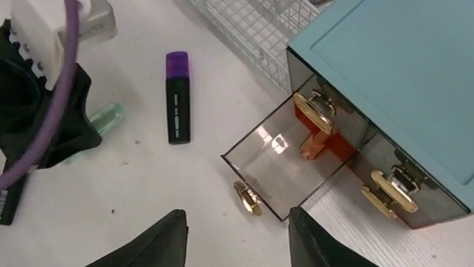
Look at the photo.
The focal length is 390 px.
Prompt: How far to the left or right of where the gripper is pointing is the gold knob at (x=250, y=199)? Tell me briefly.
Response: 0.5 centimetres right, roughly.

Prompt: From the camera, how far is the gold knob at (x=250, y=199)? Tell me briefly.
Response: I'd estimate 35.9 centimetres.

